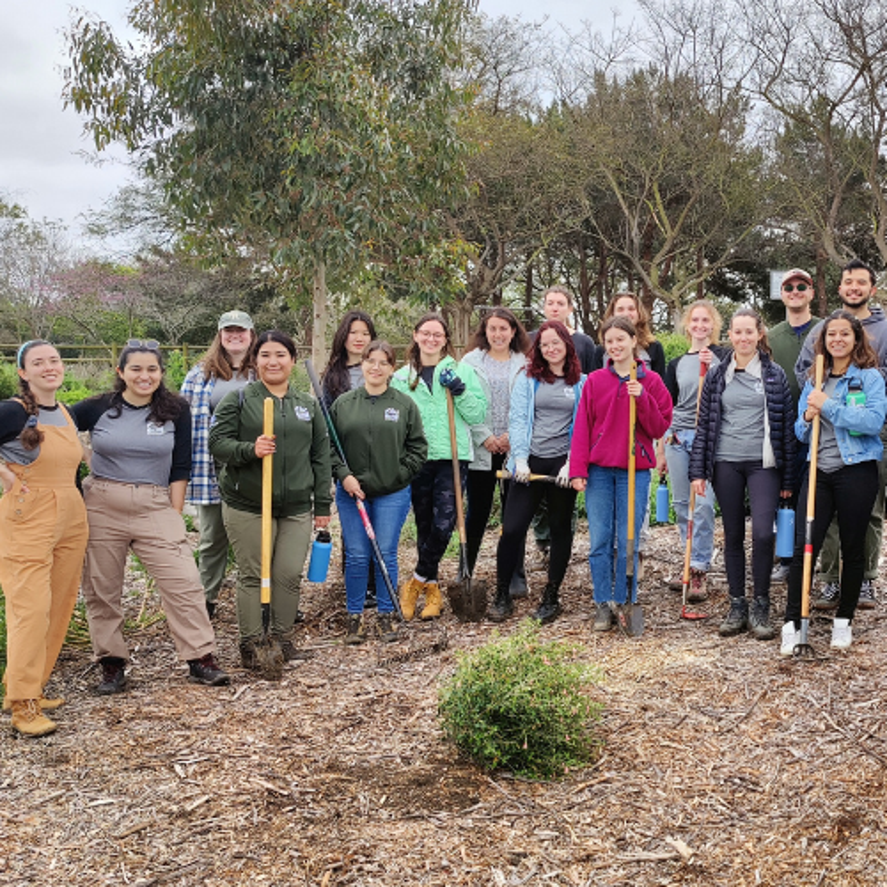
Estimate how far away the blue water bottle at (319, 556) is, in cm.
488.3
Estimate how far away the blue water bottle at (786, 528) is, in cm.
497.3
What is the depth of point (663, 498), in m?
6.855
